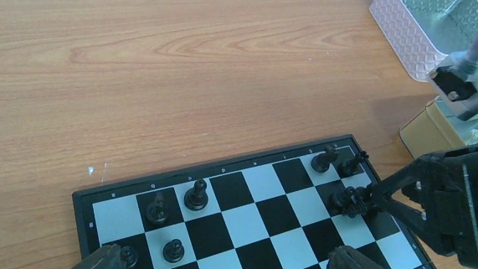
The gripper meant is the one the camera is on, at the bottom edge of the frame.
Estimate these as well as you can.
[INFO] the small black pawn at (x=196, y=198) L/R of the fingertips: Left
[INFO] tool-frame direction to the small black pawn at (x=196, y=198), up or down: Down
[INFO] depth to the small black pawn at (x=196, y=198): 258 mm
